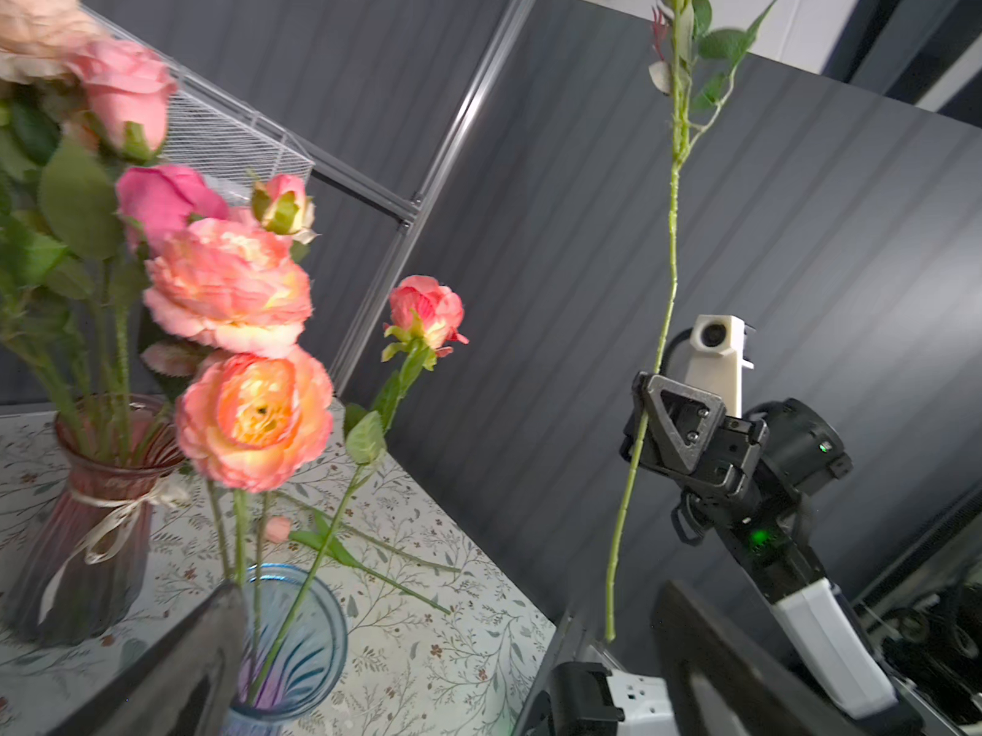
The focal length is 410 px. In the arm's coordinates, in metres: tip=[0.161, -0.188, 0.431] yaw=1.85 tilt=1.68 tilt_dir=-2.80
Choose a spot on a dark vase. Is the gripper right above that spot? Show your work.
Dark vase: at (99, 589)
Going straight down, the gripper lands: below the image
Offset right in the image ~ -0.169 m
Offset up in the image ~ 0.220 m
Image right, in the arm's axes = (cos(yaw), sin(yaw)) = (cos(1.85), sin(1.85)) = (-0.276, 0.961)
Image up, in the arm's axes = (-sin(yaw), cos(yaw)) = (-0.961, -0.276)
Move = offset right * image right + offset up * image up = -0.169 * (-0.276, 0.961) + 0.220 * (-0.961, -0.276) = (-0.165, -0.223) m
Target = tip + move = (0.161, -0.188) + (-0.165, -0.223) = (-0.004, -0.411) m
Length of the move = sqrt((-0.165)**2 + (-0.223)**2) = 0.277 m
Lined up (within 0.02 m)? 0.277 >= 0.02, so no
